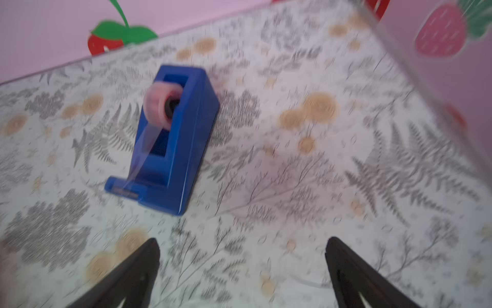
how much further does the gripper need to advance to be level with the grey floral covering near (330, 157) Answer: 11.9 centimeters
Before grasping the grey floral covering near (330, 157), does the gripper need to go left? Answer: no
